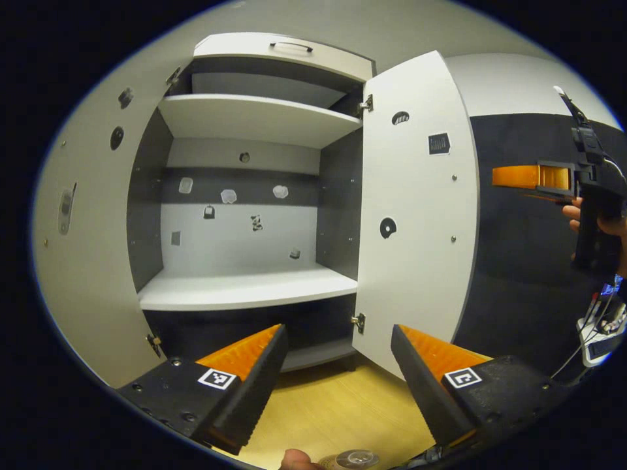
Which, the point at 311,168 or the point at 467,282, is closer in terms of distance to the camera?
the point at 467,282

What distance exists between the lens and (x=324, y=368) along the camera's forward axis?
46.3 centimetres

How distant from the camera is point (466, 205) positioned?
0.710 feet

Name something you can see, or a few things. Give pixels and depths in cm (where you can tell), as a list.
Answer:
- bottle (356,458)
- yellow wooden counter (327,408)
- cabinet (249,196): 59.7 cm

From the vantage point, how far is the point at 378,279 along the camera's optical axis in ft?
1.198

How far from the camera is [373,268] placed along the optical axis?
1.247 feet

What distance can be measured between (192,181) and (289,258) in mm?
408

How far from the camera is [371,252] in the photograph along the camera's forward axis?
39.0 centimetres

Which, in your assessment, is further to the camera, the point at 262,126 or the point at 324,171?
the point at 324,171

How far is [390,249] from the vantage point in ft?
1.128

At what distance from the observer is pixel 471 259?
20.6 centimetres

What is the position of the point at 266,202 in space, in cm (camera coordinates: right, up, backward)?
(-14.6, 11.3, -61.9)

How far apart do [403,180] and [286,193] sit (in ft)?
1.315

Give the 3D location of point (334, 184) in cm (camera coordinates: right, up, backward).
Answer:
(5.8, 16.4, -57.5)

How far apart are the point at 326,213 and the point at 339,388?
1.812 feet

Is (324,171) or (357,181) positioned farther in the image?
(324,171)

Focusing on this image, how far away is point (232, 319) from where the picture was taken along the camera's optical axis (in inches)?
21.45

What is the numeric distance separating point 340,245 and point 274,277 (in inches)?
7.54
